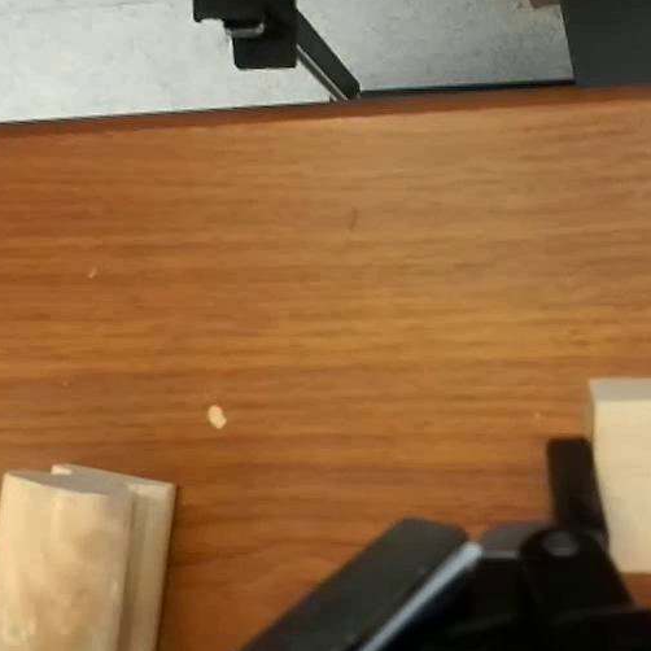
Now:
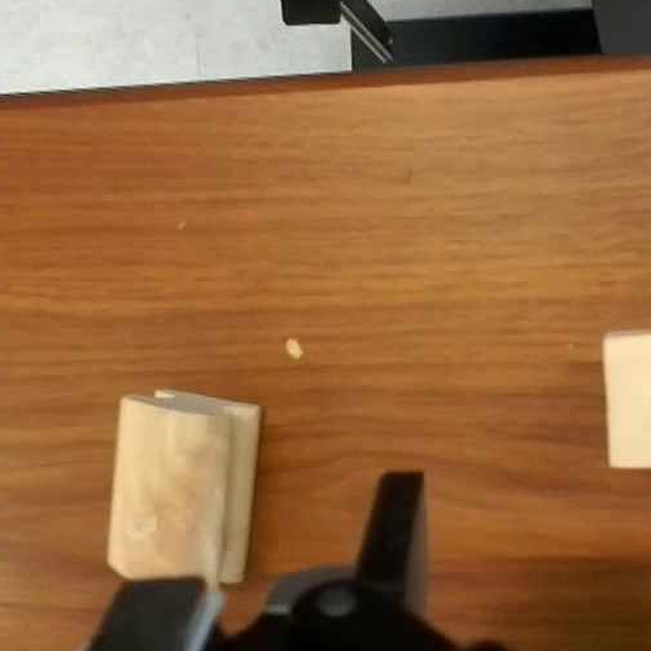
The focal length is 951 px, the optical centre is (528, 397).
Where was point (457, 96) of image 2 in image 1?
[408, 130]
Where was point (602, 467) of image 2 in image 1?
hidden
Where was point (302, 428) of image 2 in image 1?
[225, 510]
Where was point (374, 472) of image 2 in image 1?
[307, 563]
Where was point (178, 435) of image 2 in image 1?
[65, 519]
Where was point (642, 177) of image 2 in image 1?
[620, 221]
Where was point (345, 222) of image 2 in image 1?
[279, 271]
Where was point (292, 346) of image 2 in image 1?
[214, 414]
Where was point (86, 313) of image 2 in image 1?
out of view
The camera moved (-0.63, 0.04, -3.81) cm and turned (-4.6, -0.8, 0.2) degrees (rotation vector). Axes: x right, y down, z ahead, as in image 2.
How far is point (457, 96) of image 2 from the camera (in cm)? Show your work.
In image 1: (408, 130)
Lens distortion: small
Corrected for the turn = (408, 130) rotated by (4.6, 0.8, -0.2) degrees = (417, 46)
Parallax in y = 46 - 96 = -50 px
Pixels from centre = 46 - 397 = -351 px
Depth = (focal length · move down - pixels from centre · move ahead) / parallax = (951 · 0.04 - (-351) · (-3.81)) / (-50) = (38.04 - 1337.31) / (-50) = -1299.27 / (-50) = 26.0 cm
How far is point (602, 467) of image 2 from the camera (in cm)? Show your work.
In image 1: hidden, so can't triangulate
Depth ≈ 27.0 cm
